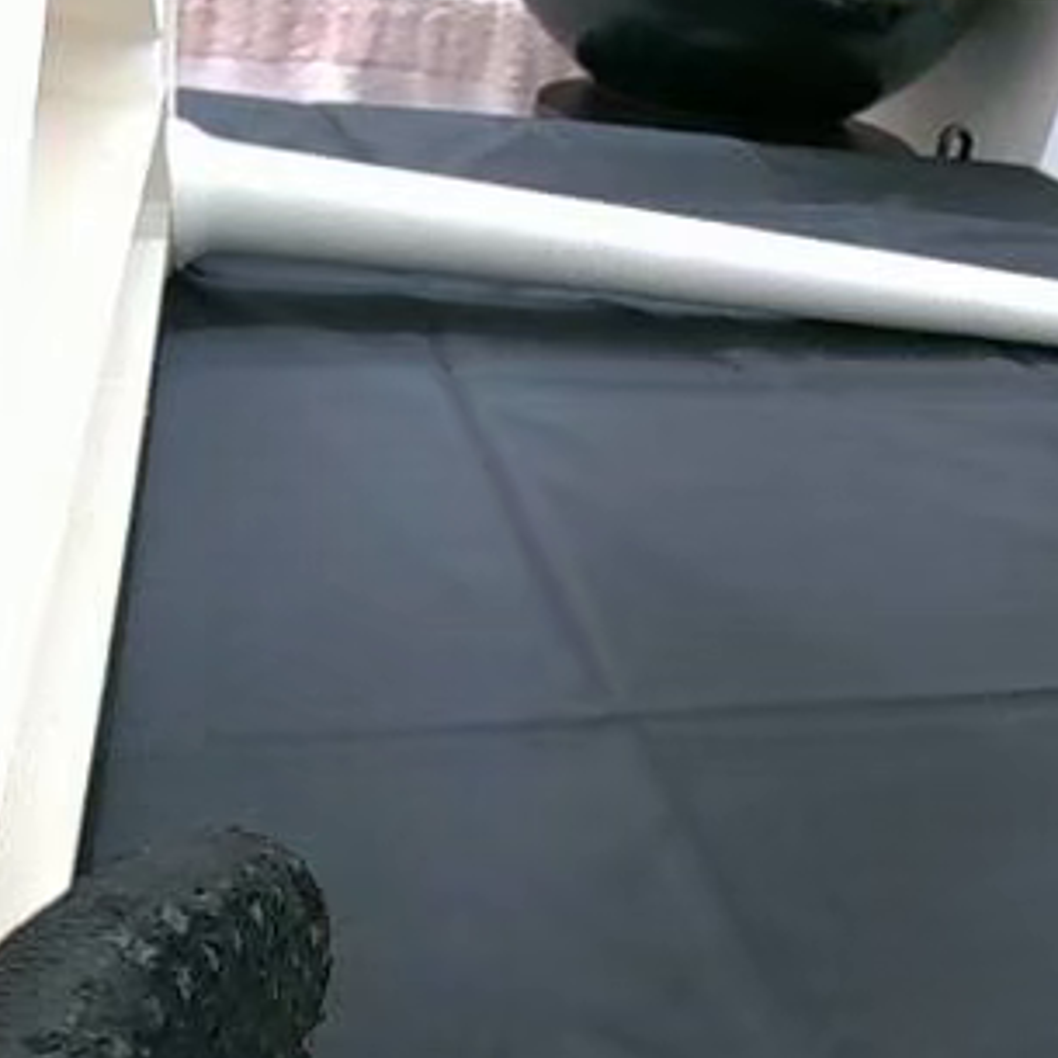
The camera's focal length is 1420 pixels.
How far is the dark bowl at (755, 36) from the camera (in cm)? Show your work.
Actual size ≈ 28.3 cm
Edges: (526, 0), (930, 65)
Size in pixels = sqrt((930 - 526)^2 + (65 - 0)^2) = 409 px
Depth = focal length * actual size / size in pixels = 1420 * 28.3 / 409 = 98.3 cm
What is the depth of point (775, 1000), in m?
0.263
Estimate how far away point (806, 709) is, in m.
0.351
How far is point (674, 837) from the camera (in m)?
0.300
